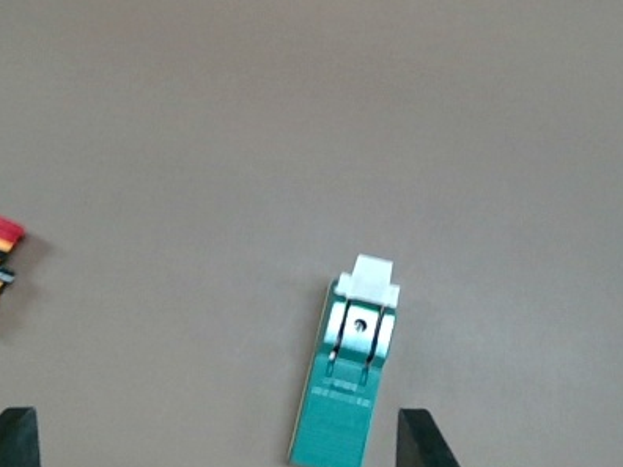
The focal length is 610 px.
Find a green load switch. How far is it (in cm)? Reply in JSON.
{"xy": [361, 308], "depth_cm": 37.6}
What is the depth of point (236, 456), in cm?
39.5
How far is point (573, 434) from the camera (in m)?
0.402
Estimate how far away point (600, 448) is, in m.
0.399
